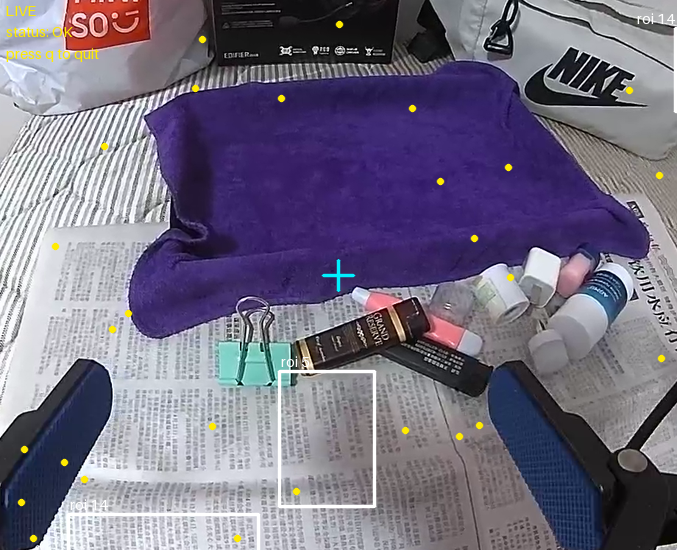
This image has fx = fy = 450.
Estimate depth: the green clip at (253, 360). 9.9 inches
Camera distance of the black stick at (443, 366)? 10.2 inches
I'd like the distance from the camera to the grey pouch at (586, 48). 14.9 inches
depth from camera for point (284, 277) 10.8 inches
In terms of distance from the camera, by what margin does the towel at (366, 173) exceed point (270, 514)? 6.5 inches
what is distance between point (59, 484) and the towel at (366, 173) 13.0 inches
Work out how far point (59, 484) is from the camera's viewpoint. 2.9 inches
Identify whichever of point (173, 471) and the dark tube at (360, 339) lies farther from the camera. the dark tube at (360, 339)
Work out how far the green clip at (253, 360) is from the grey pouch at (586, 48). 17.2 inches
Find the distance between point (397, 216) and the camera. 13.4 inches
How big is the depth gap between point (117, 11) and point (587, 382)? 2.2 inches
